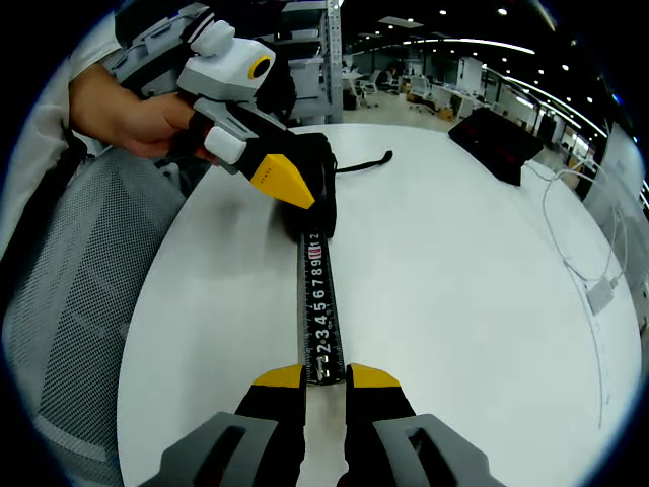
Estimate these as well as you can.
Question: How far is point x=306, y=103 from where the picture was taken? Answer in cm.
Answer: approximately 87.8 centimetres

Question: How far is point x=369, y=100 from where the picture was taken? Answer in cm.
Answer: approximately 338.4 centimetres

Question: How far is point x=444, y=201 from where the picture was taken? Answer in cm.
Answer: approximately 24.5 centimetres

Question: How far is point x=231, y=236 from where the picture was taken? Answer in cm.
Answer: approximately 21.7 centimetres

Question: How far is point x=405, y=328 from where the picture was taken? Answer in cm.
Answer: approximately 15.0 centimetres

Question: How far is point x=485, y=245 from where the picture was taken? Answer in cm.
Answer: approximately 19.8 centimetres

